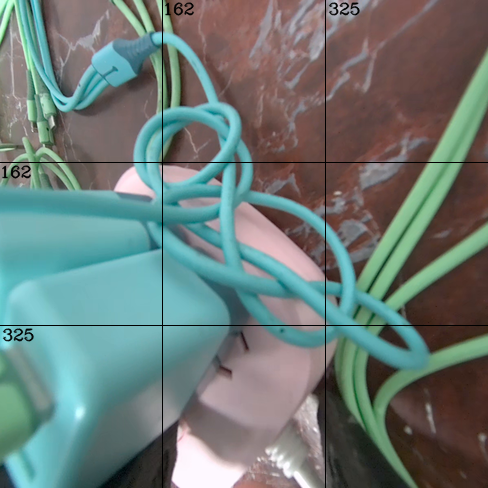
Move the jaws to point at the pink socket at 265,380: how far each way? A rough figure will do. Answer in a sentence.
You'd go 7 mm to the right and 19 mm up.
